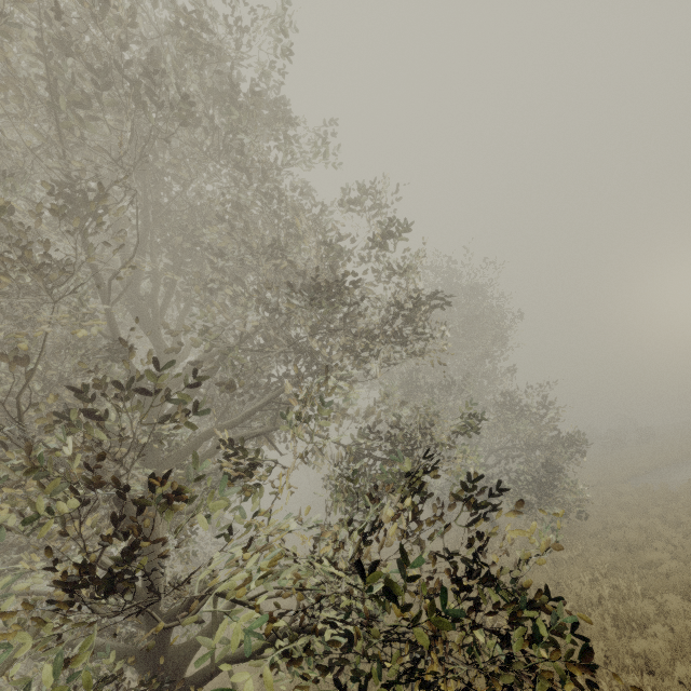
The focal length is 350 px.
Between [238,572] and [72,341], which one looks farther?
[72,341]

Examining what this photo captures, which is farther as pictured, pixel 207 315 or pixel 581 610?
pixel 581 610

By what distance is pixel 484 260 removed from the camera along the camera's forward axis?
62.3ft

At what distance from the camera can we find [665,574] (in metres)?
10.2

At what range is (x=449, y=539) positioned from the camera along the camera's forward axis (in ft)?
64.3

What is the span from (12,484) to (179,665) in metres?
4.11

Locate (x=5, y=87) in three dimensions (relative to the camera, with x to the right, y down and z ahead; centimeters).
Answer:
(-424, -322, 432)

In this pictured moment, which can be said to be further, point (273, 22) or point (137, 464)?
point (137, 464)

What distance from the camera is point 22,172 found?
5988 millimetres

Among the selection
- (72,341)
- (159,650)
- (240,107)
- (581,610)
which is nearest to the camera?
(159,650)

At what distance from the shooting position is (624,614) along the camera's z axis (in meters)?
8.39

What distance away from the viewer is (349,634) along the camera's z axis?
4020 millimetres

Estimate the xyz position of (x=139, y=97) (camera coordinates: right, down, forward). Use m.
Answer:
(-2.96, -3.56, 4.96)

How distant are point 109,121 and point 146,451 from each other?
234 inches

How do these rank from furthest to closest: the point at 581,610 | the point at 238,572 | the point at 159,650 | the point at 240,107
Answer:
the point at 581,610
the point at 240,107
the point at 159,650
the point at 238,572

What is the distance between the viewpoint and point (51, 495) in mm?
2824

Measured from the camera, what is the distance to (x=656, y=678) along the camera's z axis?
6.69m

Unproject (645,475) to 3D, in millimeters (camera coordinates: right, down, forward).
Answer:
(21083, 9155, 24312)

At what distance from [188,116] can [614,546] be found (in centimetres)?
1950
